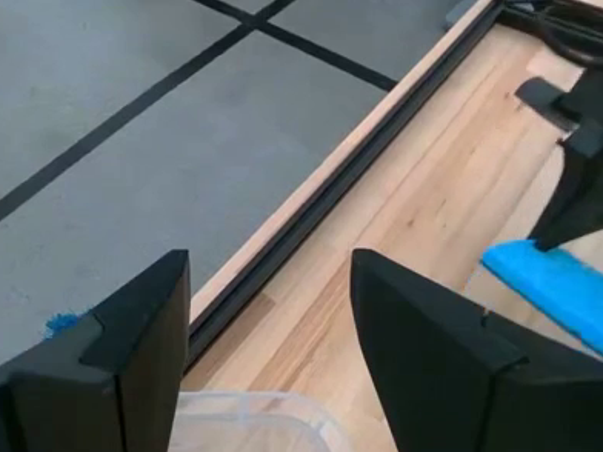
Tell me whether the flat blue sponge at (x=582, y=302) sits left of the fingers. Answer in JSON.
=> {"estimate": false}
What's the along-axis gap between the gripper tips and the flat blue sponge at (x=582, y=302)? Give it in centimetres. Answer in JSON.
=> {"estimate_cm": 19.8}
